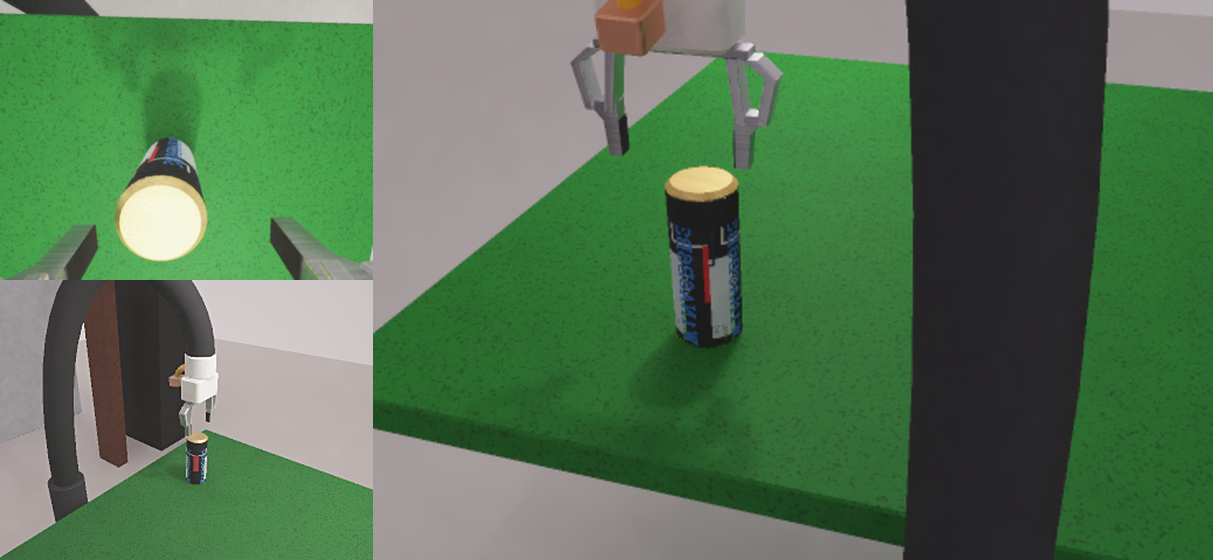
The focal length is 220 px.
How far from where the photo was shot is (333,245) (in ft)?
0.93

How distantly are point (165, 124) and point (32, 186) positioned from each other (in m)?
0.17

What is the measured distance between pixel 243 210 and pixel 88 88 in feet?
0.74

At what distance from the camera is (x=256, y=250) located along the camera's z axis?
0.923 ft

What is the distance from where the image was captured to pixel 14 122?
0.798 feet

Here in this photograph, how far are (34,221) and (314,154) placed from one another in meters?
0.34

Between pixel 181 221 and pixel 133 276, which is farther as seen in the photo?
pixel 133 276

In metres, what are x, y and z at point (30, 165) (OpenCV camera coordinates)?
(-0.176, 0.028, 0.252)

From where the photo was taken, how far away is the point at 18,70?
0.23 metres

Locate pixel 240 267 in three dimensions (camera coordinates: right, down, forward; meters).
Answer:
(0.069, 0.161, 0.285)

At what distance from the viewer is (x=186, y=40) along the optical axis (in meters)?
0.23

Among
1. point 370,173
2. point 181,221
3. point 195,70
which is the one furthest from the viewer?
point 370,173

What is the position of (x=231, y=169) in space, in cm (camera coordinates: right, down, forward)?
(5.3, 3.4, 26.1)

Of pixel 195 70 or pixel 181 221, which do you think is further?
pixel 195 70

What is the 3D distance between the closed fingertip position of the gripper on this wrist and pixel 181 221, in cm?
1.7

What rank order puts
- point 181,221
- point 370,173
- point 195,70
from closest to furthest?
1. point 181,221
2. point 195,70
3. point 370,173

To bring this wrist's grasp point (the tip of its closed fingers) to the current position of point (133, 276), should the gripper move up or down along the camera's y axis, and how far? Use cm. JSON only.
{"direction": "down", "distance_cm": 12.7}

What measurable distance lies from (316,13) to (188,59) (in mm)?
990

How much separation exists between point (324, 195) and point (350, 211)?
0.138ft

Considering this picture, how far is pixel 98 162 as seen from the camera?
0.25 metres

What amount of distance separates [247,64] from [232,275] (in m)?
0.26

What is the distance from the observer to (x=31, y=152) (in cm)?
25.0

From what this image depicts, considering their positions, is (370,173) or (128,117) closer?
(128,117)

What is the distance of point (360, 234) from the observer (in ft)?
0.93

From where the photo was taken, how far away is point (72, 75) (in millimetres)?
237

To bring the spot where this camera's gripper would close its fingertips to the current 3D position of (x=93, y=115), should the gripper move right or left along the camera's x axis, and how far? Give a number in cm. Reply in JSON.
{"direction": "left", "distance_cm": 10.0}

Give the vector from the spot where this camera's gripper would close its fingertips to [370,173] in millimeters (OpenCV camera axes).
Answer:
(221, -4, 160)
